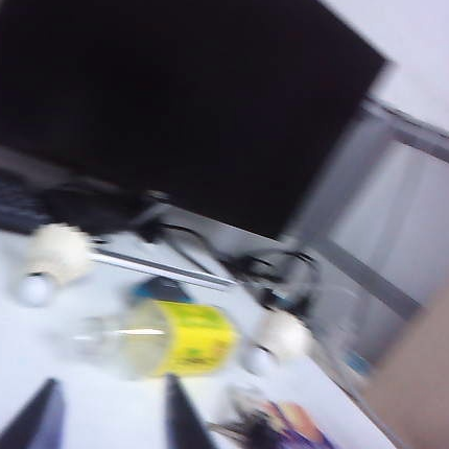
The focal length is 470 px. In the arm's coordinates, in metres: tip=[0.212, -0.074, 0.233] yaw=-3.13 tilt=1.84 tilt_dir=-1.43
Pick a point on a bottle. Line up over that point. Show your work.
Bottle: pixel (160, 338)
Going straight down, the gripper lands: below the picture
Error right in the picture ≈ 0.070 m
Error up in the picture ≈ 0.278 m
Picture right, in the arm's axes = (cos(yaw), sin(yaw)) = (cos(-3.13), sin(-3.13)) = (-1.000, -0.012)
Picture up, in the arm's axes = (-sin(yaw), cos(yaw)) = (0.012, -1.000)
Move = error right × picture right + error up × picture up = 0.070 × (-1.000, -0.012) + 0.278 × (0.012, -1.000) = (-0.067, -0.279) m
Goal = tip + move = (0.212, -0.074) + (-0.067, -0.279) = (0.145, -0.353) m
Distance to move = √((-0.067)² + (-0.279)²) = 0.287 m
Already lined up (within 0.02 m)? 0.287 ≥ 0.02, so no
